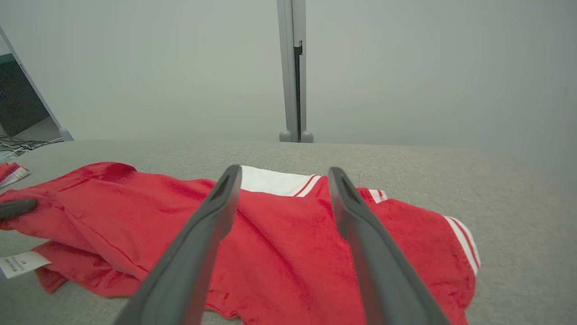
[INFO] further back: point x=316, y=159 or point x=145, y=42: Point x=145, y=42.
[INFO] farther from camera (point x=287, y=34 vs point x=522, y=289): Point x=287, y=34.
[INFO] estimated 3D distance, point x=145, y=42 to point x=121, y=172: 0.529m.
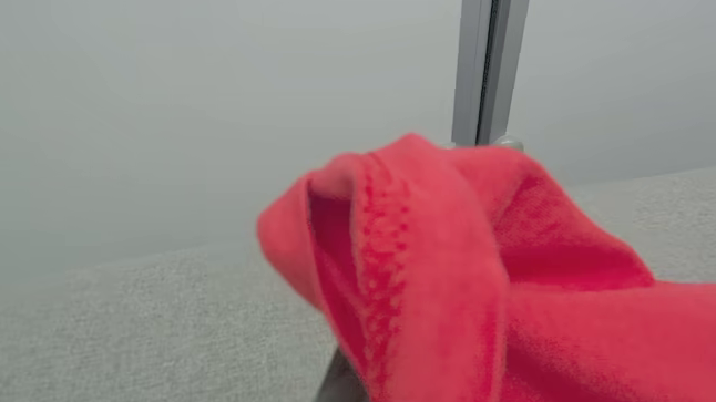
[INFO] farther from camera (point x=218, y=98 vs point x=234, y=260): Point x=218, y=98.
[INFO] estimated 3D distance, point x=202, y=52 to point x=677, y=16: 0.447m.
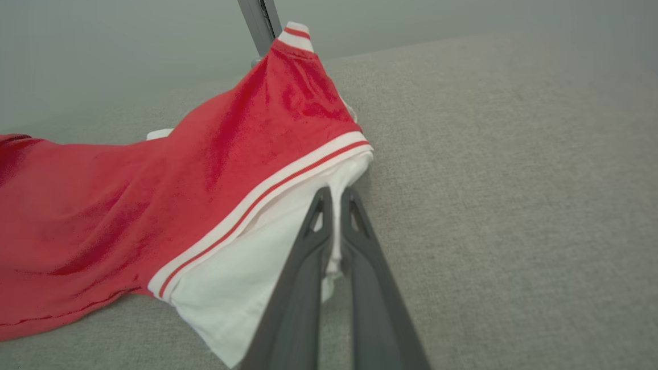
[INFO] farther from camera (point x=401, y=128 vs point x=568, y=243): Point x=401, y=128.
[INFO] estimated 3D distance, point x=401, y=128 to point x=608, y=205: 0.138m.
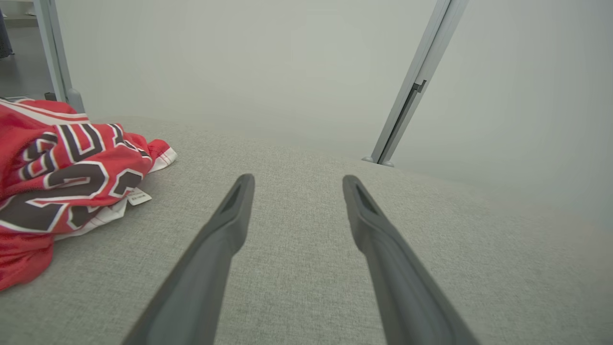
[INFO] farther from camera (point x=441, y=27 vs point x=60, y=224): Point x=441, y=27.
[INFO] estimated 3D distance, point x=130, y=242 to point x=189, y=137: 0.219m.
